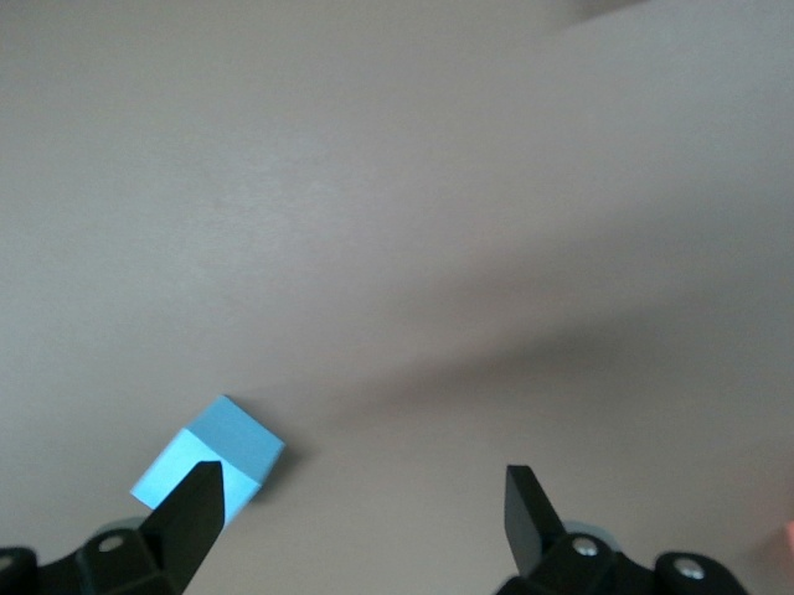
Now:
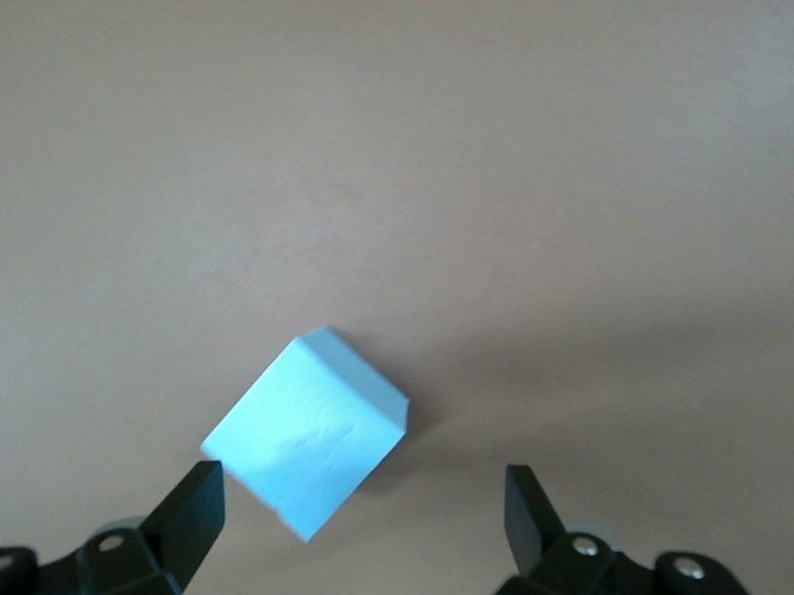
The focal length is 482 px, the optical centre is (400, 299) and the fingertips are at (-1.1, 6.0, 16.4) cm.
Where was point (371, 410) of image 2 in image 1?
[235, 470]
